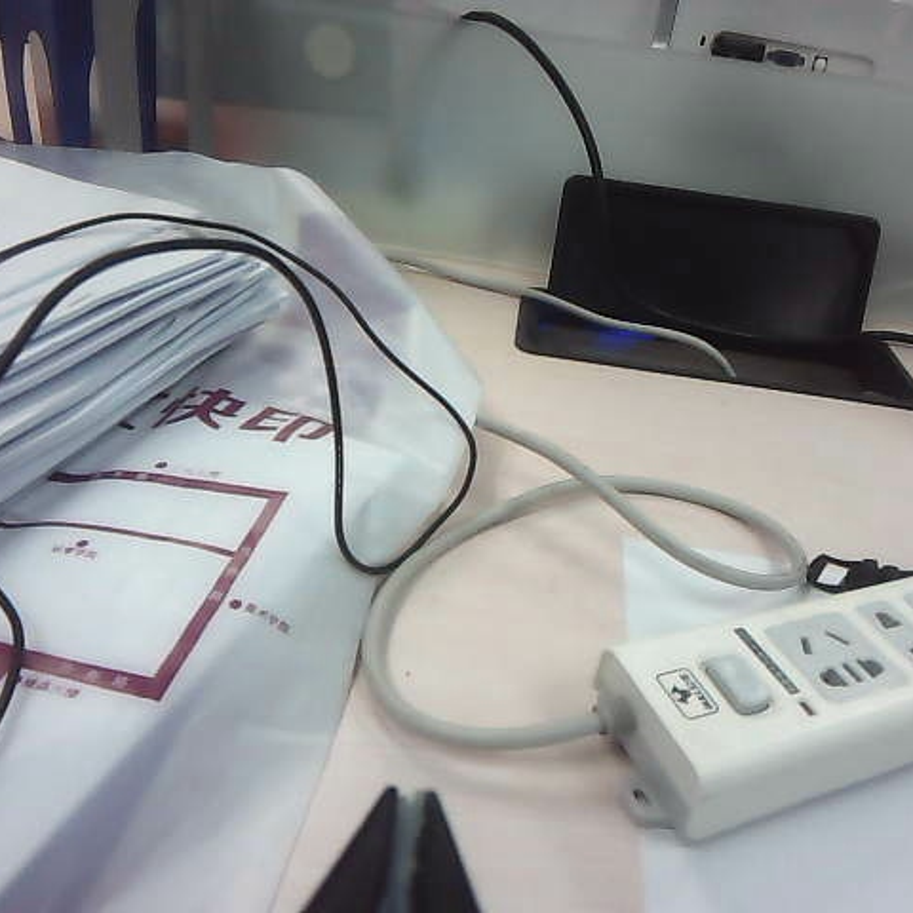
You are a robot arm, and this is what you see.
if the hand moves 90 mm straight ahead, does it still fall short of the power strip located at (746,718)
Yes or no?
yes
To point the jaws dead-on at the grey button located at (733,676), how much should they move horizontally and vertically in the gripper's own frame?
8.3 cm right, 11.3 cm down
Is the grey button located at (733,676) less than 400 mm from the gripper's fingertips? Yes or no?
yes
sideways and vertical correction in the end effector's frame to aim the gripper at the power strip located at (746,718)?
8.4 cm right, 11.5 cm down
